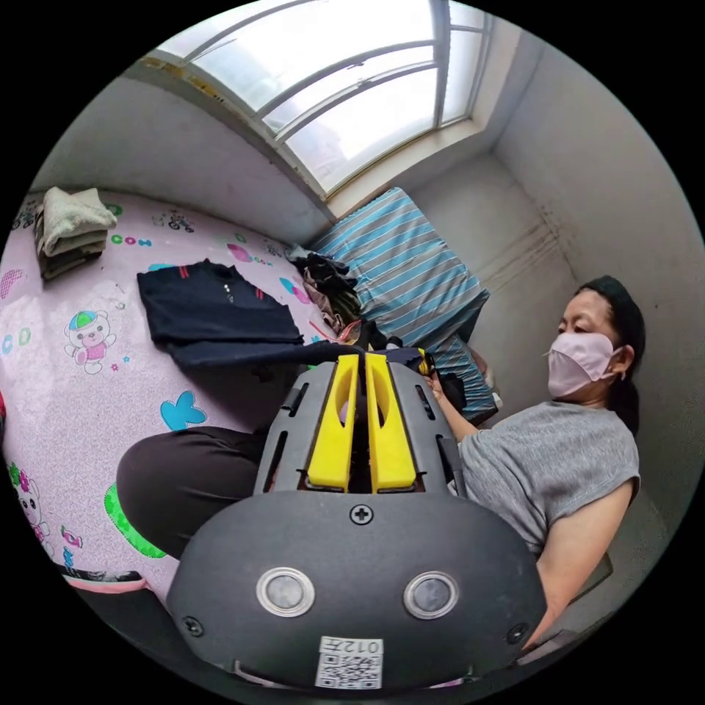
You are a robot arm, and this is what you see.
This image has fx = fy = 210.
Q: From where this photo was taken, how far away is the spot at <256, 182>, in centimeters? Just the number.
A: 94.4
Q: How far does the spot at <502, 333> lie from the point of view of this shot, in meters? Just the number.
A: 2.479
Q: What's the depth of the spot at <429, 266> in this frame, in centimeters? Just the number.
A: 177.3
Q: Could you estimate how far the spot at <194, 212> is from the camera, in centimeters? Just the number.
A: 81.1
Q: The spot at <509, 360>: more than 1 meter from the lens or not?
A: yes
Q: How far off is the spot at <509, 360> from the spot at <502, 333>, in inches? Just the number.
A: 16.6
